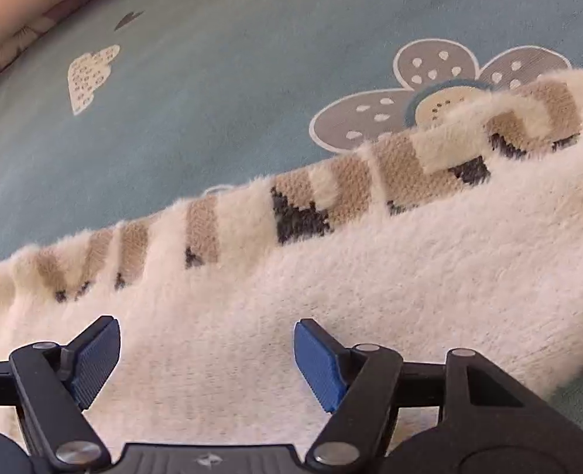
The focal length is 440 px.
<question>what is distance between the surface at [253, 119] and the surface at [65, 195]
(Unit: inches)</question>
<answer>6.0 inches</answer>
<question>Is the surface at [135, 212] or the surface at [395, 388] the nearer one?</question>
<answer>the surface at [395, 388]</answer>
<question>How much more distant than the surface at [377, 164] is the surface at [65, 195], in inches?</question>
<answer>3.5 inches</answer>
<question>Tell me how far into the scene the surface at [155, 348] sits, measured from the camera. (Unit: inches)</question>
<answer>7.1 inches</answer>
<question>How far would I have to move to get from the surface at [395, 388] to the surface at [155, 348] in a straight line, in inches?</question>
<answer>5.0 inches</answer>
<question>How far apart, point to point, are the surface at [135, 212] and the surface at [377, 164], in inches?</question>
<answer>5.7 inches</answer>
